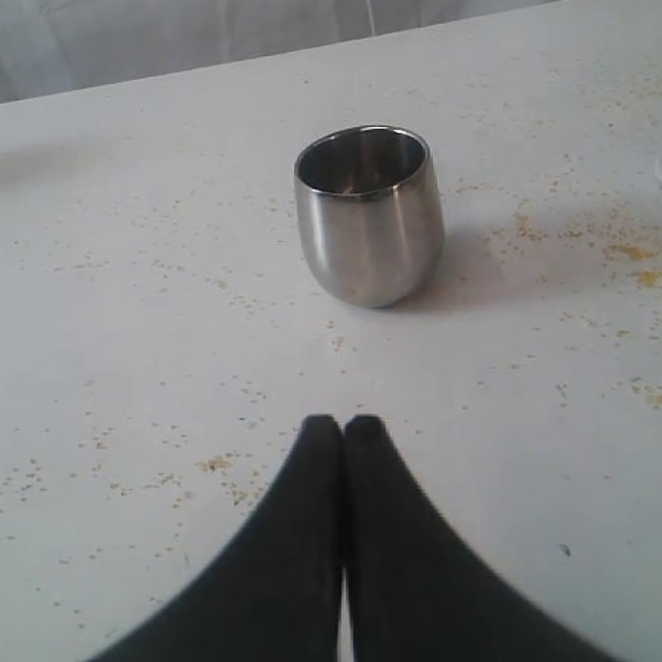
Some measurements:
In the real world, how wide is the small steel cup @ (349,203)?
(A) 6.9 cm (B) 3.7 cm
A

